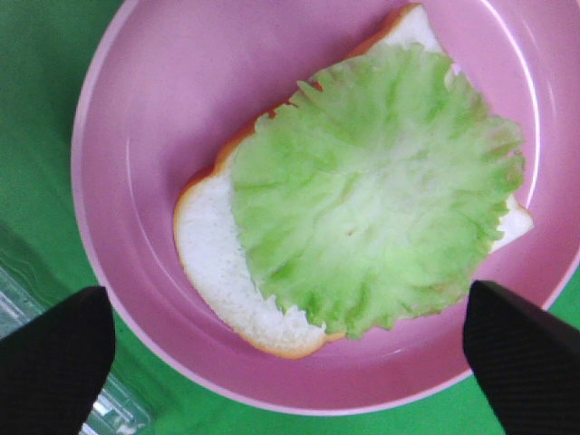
<question>From where this photo was taken, how far away is point (102,74) (mm)?</question>
<answer>147 millimetres</answer>
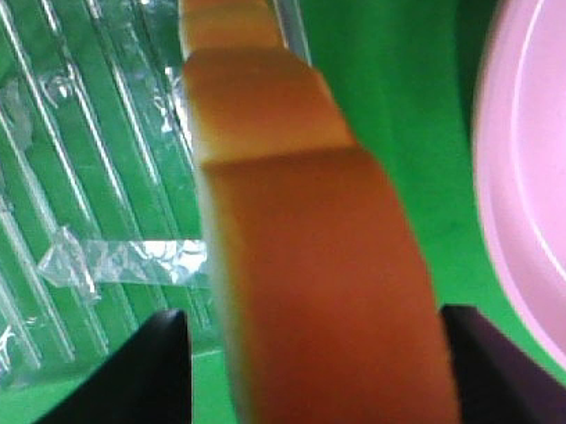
<question>From where this photo was taken, how far away is point (129,309) (mm)?</question>
<answer>215 millimetres</answer>
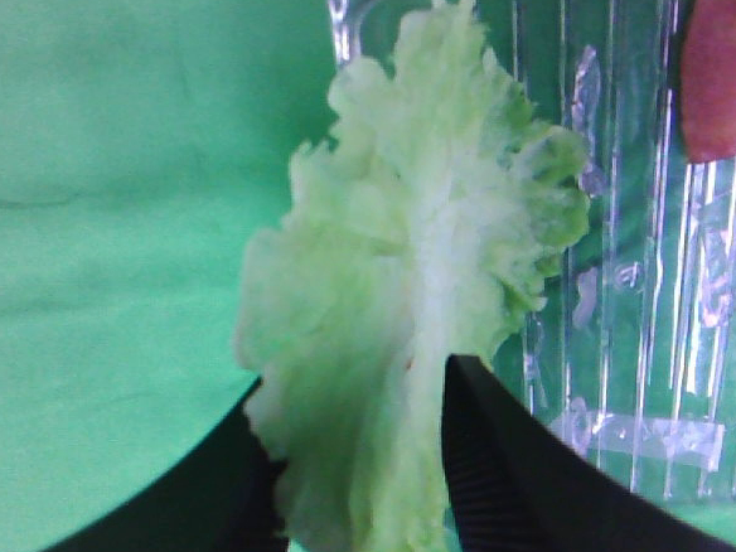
<question>From where this photo was taken, how far away is point (97,289) (mm)?</question>
<answer>180 millimetres</answer>
